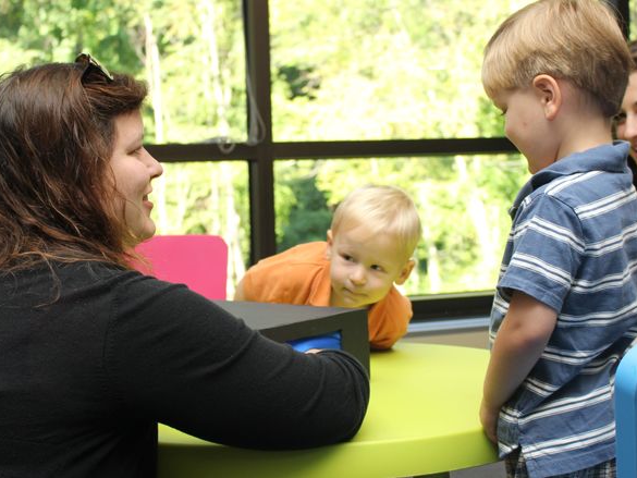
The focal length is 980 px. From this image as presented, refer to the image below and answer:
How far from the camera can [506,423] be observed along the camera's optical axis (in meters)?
1.38

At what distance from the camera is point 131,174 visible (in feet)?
4.41

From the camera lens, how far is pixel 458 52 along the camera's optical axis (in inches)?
177

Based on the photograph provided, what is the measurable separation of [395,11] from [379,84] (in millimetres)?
343

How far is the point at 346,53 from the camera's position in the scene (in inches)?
170

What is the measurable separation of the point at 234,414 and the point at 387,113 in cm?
332

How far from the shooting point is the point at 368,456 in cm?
131

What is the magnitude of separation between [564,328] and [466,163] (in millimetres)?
3209

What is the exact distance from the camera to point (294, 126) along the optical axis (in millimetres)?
4232

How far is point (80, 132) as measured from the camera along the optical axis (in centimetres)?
127

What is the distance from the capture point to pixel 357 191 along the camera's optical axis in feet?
7.08

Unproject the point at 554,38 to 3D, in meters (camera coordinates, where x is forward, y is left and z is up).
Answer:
(1.44, -0.35, 0.29)

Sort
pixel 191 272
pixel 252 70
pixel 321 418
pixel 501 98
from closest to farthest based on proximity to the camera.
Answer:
pixel 321 418, pixel 501 98, pixel 191 272, pixel 252 70

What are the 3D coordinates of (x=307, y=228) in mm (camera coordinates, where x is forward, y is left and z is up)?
(4286, 47, 48)

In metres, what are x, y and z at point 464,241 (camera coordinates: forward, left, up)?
(4.55, -0.68, -0.01)

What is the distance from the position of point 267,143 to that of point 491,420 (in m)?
2.85

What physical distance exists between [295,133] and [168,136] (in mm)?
550

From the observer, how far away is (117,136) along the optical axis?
1.34 metres

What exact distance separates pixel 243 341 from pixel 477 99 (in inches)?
140

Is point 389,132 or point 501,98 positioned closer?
point 501,98

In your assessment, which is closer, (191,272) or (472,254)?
(191,272)

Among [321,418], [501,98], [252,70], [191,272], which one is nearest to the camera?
[321,418]

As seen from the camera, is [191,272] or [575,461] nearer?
[575,461]
